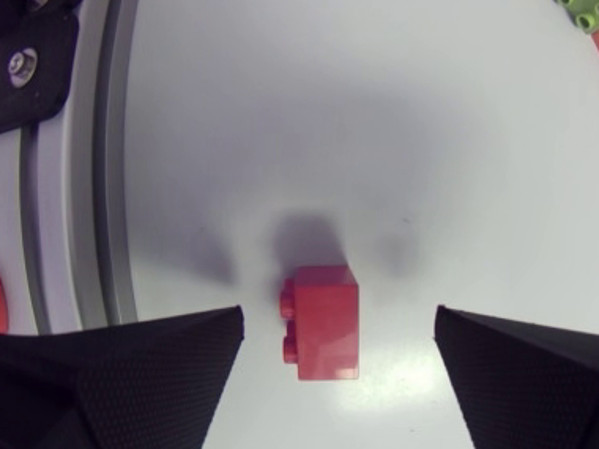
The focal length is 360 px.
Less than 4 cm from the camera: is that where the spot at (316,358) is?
no
